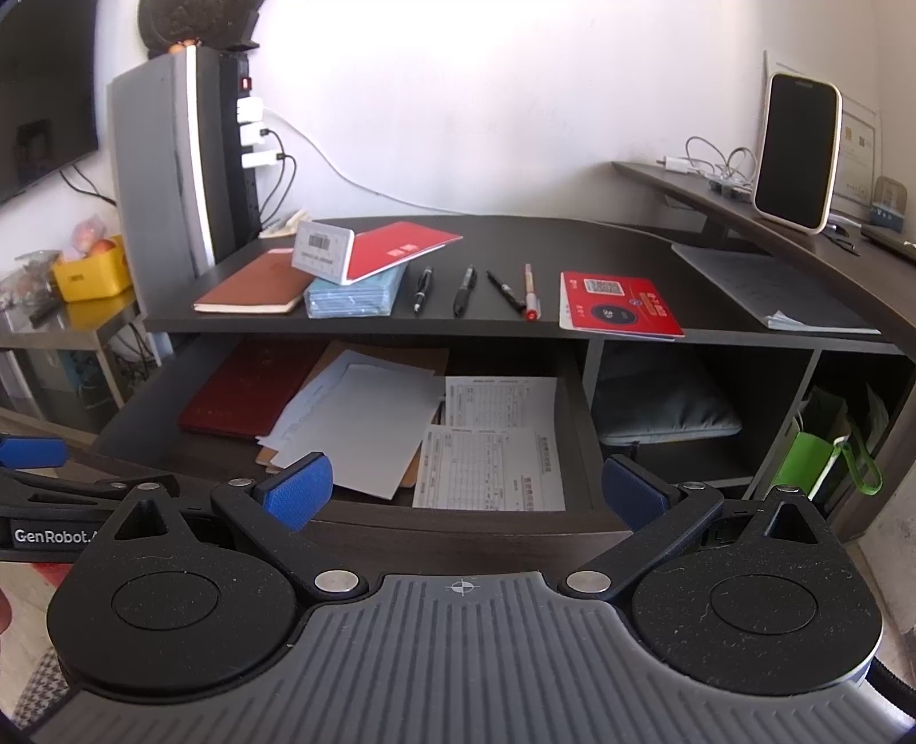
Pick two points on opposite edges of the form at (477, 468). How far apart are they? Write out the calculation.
Actual size ~ 14.3 cm
Edges: (420, 467), (539, 470)
Apparent size = sqrt((539 - 420)**2 + (470 - 467)**2) = 119 px
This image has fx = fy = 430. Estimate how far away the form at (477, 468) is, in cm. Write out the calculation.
Depth = focal length * actual size / apparent size = 430 * 14.3 / 119 = 51.7 cm
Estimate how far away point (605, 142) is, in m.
0.747
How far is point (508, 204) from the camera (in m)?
0.834
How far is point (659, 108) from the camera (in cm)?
69.3
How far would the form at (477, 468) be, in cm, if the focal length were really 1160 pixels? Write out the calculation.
Depth = focal length * actual size / apparent size = 1160 * 14.3 / 119 = 139.4 cm
